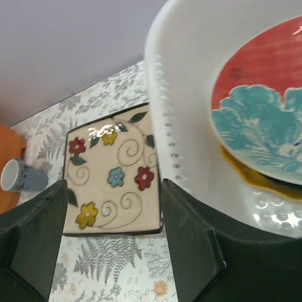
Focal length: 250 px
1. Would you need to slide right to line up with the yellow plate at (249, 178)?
Yes
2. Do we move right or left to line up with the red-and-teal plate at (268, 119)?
Right
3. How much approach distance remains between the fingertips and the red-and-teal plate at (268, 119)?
5.2 in
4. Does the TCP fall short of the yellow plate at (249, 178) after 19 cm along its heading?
No
